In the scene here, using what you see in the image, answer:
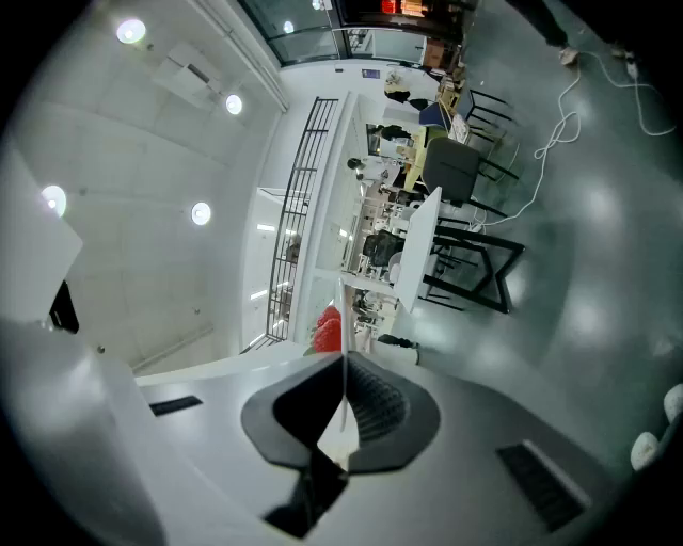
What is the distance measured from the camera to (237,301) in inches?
196.39

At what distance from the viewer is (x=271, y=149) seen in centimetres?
418.5

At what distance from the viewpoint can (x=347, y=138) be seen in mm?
3687

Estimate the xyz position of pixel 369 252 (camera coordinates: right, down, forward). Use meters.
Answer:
(0.340, -0.290, 2.147)

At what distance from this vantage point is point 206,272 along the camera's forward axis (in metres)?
3.849

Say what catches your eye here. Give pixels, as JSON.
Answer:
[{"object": "strawberries", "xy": [327, 328]}]

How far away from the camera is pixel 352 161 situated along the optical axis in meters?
2.443

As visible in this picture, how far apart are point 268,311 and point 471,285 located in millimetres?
5114

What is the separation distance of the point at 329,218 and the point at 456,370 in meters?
4.121

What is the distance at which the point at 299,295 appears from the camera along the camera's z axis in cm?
423.4

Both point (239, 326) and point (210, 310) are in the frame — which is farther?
point (239, 326)

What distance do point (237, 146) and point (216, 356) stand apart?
284.55 inches

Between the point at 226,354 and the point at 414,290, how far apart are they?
7.294 m

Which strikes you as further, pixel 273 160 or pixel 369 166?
pixel 273 160

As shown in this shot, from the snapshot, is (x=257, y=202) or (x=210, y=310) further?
(x=257, y=202)

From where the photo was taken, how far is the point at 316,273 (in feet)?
13.560

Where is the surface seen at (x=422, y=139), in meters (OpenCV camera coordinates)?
(0.857, -1.492, 1.374)

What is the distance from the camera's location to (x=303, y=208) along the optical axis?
423.0 cm
